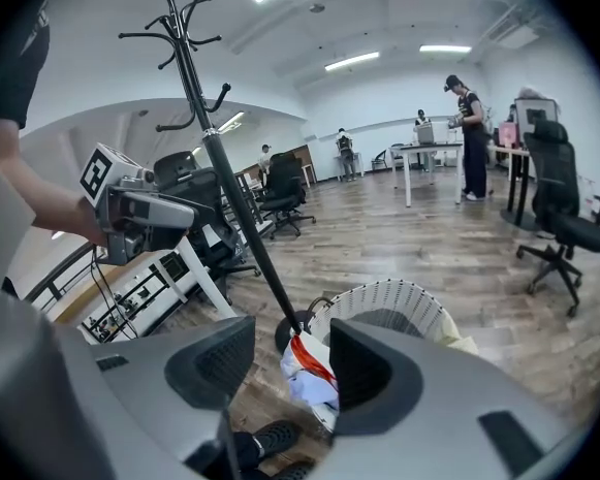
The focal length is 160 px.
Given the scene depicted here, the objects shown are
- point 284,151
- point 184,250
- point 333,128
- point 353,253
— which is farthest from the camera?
point 284,151

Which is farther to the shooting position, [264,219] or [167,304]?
[264,219]

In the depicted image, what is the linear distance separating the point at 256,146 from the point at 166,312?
6.127 m

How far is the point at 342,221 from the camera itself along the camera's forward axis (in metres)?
1.973

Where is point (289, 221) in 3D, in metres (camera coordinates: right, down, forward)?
(-0.141, -0.257, 2.125)

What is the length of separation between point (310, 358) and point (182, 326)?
1312mm

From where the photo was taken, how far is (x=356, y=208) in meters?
2.268

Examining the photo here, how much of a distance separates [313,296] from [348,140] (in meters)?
4.313

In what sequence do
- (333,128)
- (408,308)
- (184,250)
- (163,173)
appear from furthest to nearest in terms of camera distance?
(333,128), (163,173), (184,250), (408,308)

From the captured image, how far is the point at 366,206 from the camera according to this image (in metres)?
2.199

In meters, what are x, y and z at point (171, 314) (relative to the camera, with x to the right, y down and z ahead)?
(-1.253, 0.728, 1.157)

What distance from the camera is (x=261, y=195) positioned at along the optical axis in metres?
2.612

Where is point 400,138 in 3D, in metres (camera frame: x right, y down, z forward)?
(2.937, -2.952, 3.694)

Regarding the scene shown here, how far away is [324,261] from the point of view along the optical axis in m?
1.345

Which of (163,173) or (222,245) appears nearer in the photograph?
(163,173)

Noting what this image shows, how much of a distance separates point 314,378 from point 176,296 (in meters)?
1.672

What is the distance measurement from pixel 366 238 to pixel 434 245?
612 mm

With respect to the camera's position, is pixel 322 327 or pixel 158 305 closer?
pixel 322 327

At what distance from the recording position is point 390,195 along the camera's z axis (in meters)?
2.373

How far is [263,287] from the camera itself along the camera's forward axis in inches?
48.80

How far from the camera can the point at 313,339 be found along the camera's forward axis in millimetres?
369

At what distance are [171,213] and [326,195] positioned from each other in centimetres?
350.6

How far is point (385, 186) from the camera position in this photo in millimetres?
2923
